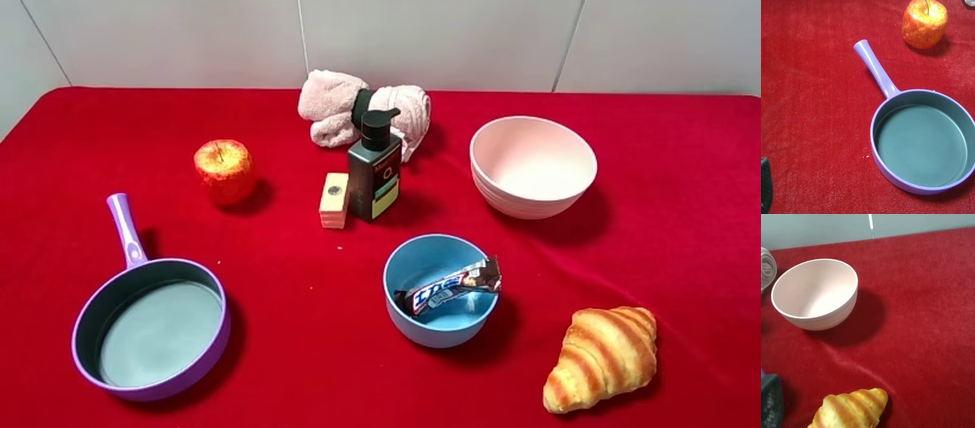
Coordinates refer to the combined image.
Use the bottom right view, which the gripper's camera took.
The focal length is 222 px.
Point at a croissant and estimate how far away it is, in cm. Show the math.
Pixel: (850, 410)
Opposite edges: (819, 408), (884, 408)
Apparent size = 884 - 819 = 65 px
Physical size ≈ 9.1 cm
Distance from the camera = focal length * physical size / apparent size = 222 * 9.1 / 65 = 31.1 cm
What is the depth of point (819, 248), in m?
0.69
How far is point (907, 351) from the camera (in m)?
0.41
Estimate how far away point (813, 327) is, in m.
0.41
